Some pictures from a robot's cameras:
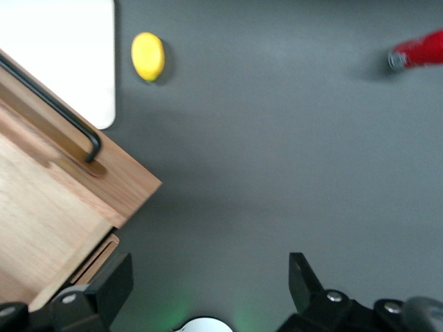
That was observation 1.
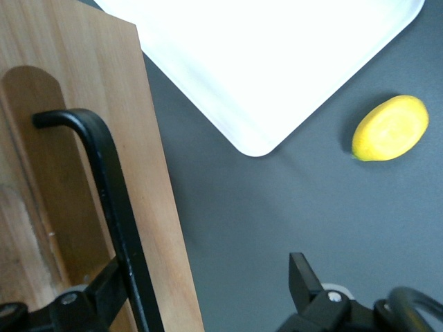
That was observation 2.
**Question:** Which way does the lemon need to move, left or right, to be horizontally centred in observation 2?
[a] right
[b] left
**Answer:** b

